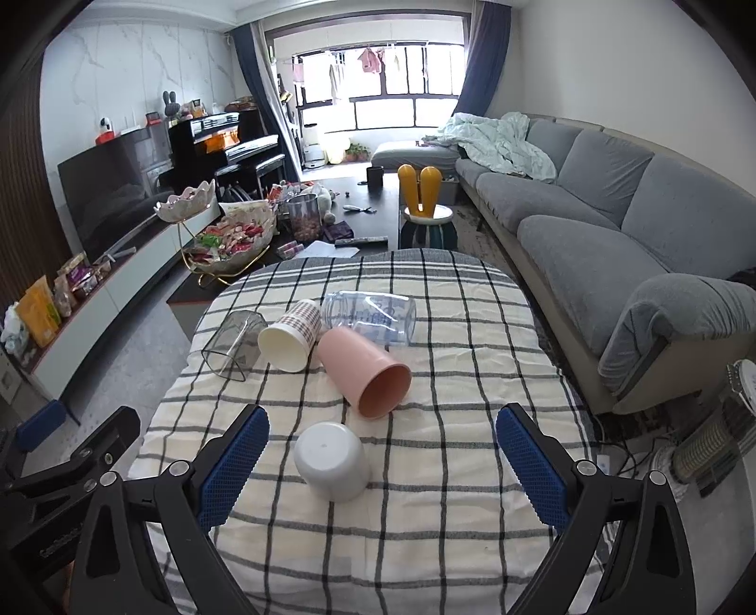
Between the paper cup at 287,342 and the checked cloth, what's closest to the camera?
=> From the camera's viewpoint, the closer of the paper cup at 287,342 and the checked cloth is the checked cloth.
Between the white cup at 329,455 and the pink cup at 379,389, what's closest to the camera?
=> From the camera's viewpoint, the closer of the white cup at 329,455 and the pink cup at 379,389 is the white cup.
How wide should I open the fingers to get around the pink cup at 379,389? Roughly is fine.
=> From the image, the width of the pink cup at 379,389 is estimated at 64 mm.
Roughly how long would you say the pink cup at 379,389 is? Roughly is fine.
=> The estimated length of the pink cup at 379,389 is 116 mm.
